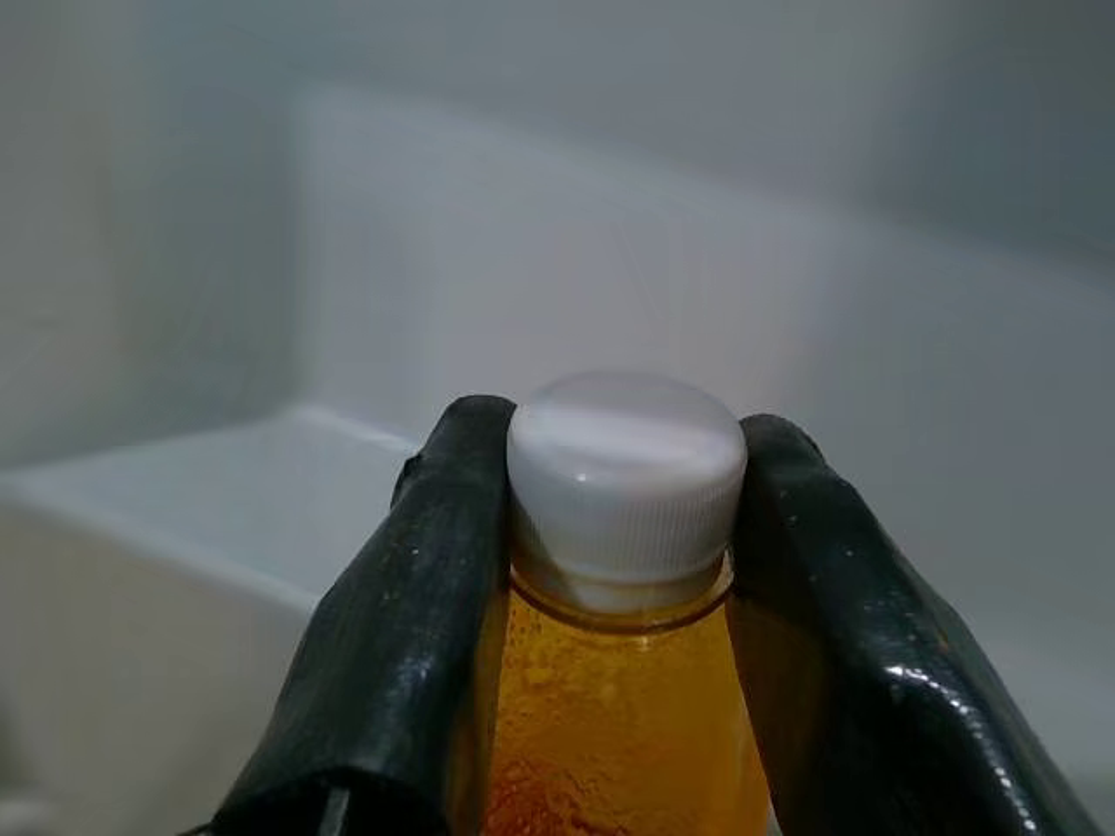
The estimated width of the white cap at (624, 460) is 2.5 cm.
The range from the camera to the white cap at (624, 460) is 7.4 cm.
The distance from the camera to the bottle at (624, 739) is 8.4 cm.
